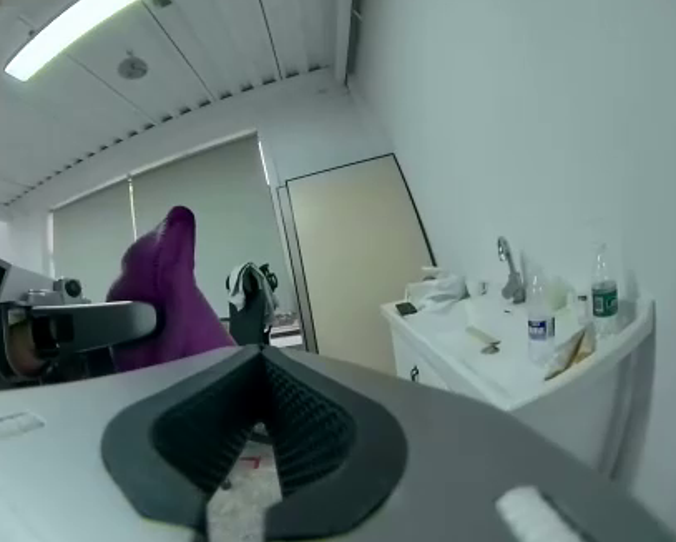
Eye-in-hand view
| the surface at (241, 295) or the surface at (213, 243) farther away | The surface at (213, 243) |
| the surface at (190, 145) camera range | 2.2 m |
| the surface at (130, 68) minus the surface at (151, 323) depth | 0.8 m |
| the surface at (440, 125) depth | 1.2 m |
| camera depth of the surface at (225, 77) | 1.8 m |
